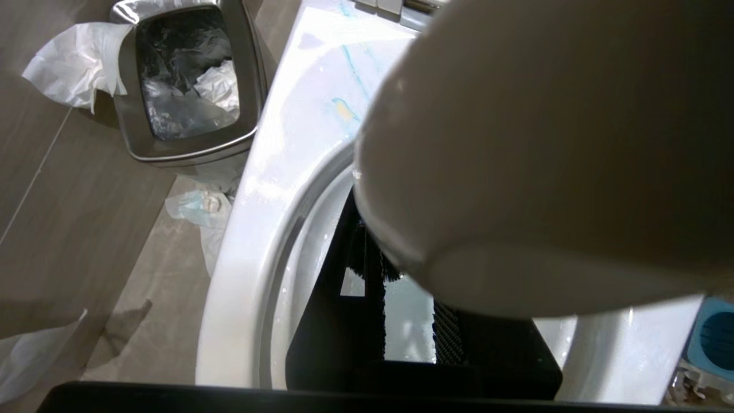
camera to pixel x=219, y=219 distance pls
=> 28.1 inches.
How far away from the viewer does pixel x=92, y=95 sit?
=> 17.5 inches.
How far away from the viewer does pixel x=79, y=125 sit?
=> 19.3 inches.
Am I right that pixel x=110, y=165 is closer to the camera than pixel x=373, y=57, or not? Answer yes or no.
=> No.
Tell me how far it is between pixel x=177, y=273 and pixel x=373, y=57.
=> 23.8 inches.
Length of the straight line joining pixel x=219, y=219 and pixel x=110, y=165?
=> 8.0 inches.
